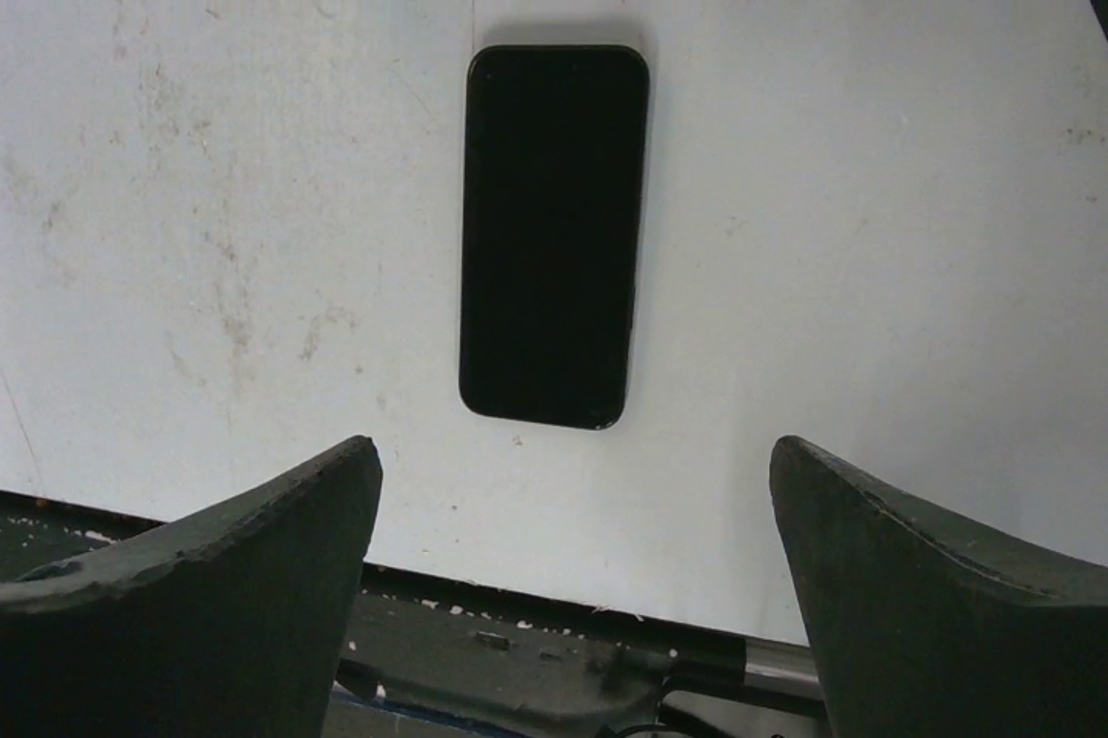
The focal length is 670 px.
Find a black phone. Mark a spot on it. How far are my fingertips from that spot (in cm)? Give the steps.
Where the fingertips would meet: at (571, 449), depth ≈ 14.9 cm
Black phone: at (553, 96), depth ≈ 25.1 cm
Forward = object depth - fingertip depth = 25.1 - 14.9 = 10.2 cm
Right of the fingertips ≈ -0.8 cm
Down from the fingertips ≈ -12.2 cm
Distance = √(forward² + right² + down²) = √(10.2² + (-0.8)² + (-12.2)²) = 15.9 cm
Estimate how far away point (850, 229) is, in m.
0.243
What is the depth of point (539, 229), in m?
0.262
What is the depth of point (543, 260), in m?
0.264
